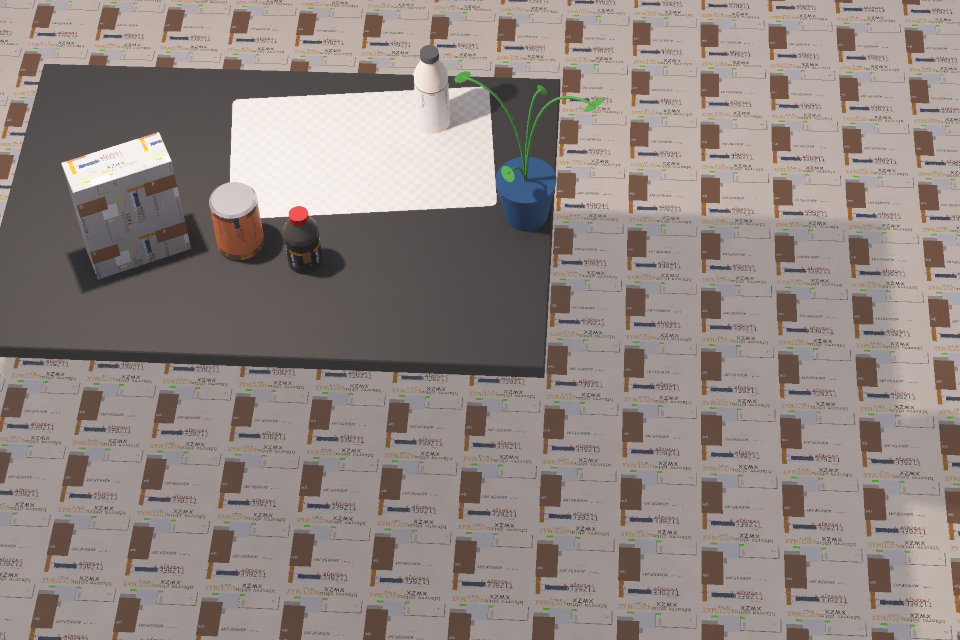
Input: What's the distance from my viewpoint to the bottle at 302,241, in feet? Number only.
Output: 10.0
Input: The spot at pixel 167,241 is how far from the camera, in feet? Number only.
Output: 10.3
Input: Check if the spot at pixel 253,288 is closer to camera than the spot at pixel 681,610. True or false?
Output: true
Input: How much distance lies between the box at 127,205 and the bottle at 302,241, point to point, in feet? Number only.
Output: 0.9
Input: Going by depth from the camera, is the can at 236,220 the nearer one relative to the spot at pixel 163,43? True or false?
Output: true
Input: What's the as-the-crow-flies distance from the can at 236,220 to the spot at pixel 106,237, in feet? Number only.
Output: 0.7
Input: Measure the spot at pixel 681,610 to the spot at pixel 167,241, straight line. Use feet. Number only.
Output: 4.0
